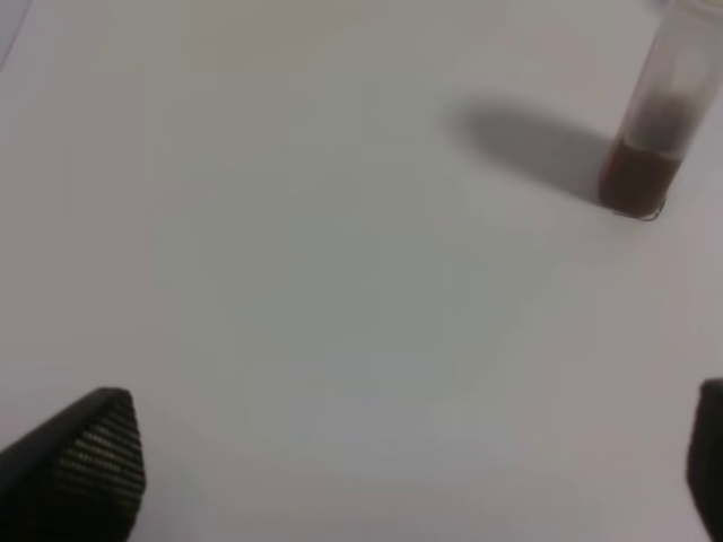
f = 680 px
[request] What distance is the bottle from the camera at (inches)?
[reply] ~14.7 inches.
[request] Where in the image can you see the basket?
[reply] I can't spot any basket.
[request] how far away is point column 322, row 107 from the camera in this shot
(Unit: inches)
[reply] ~18.4 inches.
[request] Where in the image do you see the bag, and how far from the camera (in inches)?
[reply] I don't see any bag in this image.
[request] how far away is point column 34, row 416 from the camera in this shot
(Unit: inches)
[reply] ~13.0 inches.
